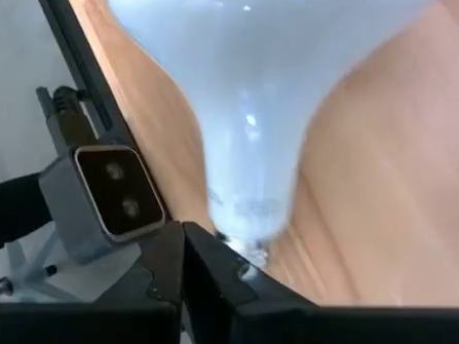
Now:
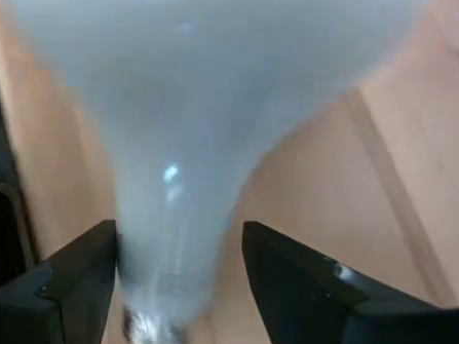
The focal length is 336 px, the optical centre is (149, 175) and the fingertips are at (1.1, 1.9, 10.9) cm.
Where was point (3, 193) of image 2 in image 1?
[131, 150]
